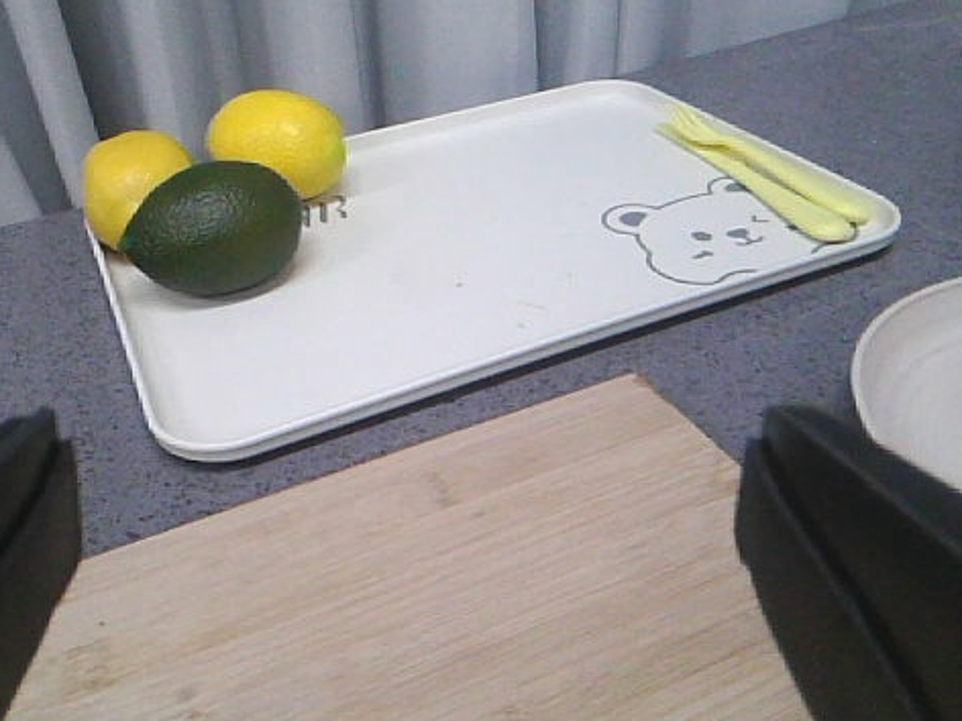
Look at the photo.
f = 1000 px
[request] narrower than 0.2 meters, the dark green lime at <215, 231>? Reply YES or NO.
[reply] YES
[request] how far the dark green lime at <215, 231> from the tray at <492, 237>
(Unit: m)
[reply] roughly 0.150 meters
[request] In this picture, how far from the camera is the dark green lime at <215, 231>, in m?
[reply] I'd say 0.461 meters.
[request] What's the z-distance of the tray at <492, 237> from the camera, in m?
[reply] Roughly 0.528 meters.
